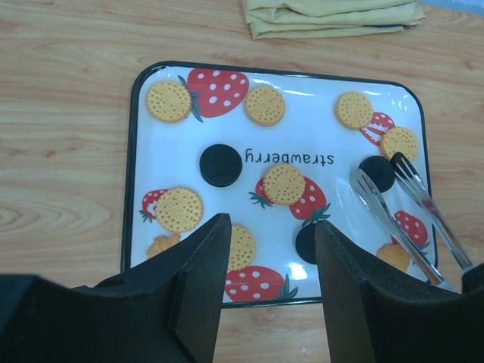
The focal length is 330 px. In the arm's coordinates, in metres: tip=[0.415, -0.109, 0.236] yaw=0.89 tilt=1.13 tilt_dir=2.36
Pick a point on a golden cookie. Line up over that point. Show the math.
Golden cookie: at (179, 205)
Going straight down, the gripper lands at: (230, 247)
Gap right in the picture ≈ -0.056 m
Gap up in the picture ≈ 0.042 m
Picture right, in the arm's axes = (cos(yaw), sin(yaw)) = (cos(0.89), sin(0.89)) = (0.629, 0.777)
Picture up, in the arm's axes = (-sin(yaw), cos(yaw)) = (-0.777, 0.629)
Move = gap right × picture right + gap up × picture up = -0.056 × (0.629, 0.777) + 0.042 × (-0.777, 0.629) = (-0.068, -0.017) m
New position = tip + move = (0.415, -0.109) + (-0.068, -0.017) = (0.347, -0.126) m
Length of the move = √((-0.068)² + (-0.017)²) = 0.070 m
Lined up to begin with (within 0.02 m)? 0.070 ≥ 0.02, so no
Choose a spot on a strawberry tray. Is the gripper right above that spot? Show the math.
Strawberry tray: at (309, 142)
Going straight down, the gripper lands at: (230, 247)
Gap right in the picture ≈ 0.088 m
Gap up in the picture ≈ 0.127 m
Picture right, in the arm's axes = (cos(yaw), sin(yaw)) = (cos(0.89), sin(0.89)) = (0.629, 0.777)
Picture up, in the arm's axes = (-sin(yaw), cos(yaw)) = (-0.777, 0.629)
Move = gap right × picture right + gap up × picture up = 0.088 × (0.629, 0.777) + 0.127 × (-0.777, 0.629) = (-0.043, 0.148) m
New position = tip + move = (0.415, -0.109) + (-0.043, 0.148) = (0.372, 0.039) m
Length of the move = √((-0.043)² + 0.148²) = 0.154 m
Lined up (within 0.02 m)? 0.154 ≥ 0.02, so no
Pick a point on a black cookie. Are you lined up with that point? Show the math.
Black cookie: at (219, 161)
Going straight down, the gripper lands at: (230, 247)
Gap right in the picture ≈ -0.017 m
Gap up in the picture ≈ 0.093 m
Picture right, in the arm's axes = (cos(yaw), sin(yaw)) = (cos(0.89), sin(0.89)) = (0.629, 0.777)
Picture up, in the arm's axes = (-sin(yaw), cos(yaw)) = (-0.777, 0.629)
Move = gap right × picture right + gap up × picture up = -0.017 × (0.629, 0.777) + 0.093 × (-0.777, 0.629) = (-0.083, 0.045) m
New position = tip + move = (0.415, -0.109) + (-0.083, 0.045) = (0.332, -0.064) m
Length of the move = √((-0.083)² + 0.045²) = 0.094 m
Lined up (within 0.02 m)? 0.094 ≥ 0.02, so no
